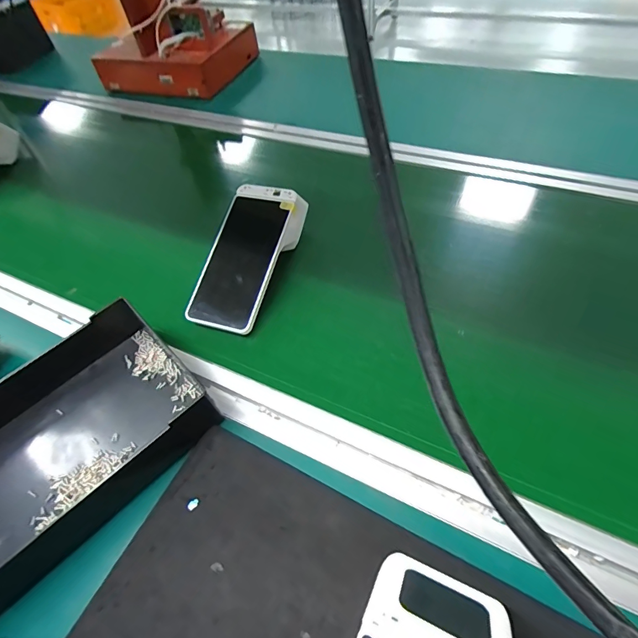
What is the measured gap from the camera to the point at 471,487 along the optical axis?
0.33m

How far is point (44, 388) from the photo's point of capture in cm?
39.8

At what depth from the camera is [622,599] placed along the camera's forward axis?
0.27m

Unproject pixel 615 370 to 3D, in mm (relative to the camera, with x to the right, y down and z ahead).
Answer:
(1046, 183, 1394)

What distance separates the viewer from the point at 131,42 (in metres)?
0.83

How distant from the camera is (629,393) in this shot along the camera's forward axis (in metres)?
1.30

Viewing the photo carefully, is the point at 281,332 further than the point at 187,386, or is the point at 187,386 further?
the point at 281,332

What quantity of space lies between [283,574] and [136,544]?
0.396 feet

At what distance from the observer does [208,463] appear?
0.34 metres

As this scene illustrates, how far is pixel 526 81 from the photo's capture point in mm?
1212

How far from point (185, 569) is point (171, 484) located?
0.218ft

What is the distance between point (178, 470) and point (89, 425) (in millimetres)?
111

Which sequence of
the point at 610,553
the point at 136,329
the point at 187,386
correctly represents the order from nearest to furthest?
1. the point at 610,553
2. the point at 187,386
3. the point at 136,329

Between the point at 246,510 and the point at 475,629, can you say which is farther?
the point at 246,510

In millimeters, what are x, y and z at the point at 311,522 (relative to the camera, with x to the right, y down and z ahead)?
(-6, 159, 308)

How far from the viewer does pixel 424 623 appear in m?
0.21

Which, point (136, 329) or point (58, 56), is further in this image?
point (58, 56)

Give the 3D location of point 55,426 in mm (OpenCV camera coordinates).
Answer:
(-259, 106, 388)

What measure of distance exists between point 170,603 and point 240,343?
23.0 cm

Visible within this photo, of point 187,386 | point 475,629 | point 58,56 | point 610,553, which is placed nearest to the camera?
point 475,629

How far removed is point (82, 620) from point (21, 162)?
2.694 feet

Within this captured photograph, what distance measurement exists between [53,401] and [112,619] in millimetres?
217

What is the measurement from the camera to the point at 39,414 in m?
0.40
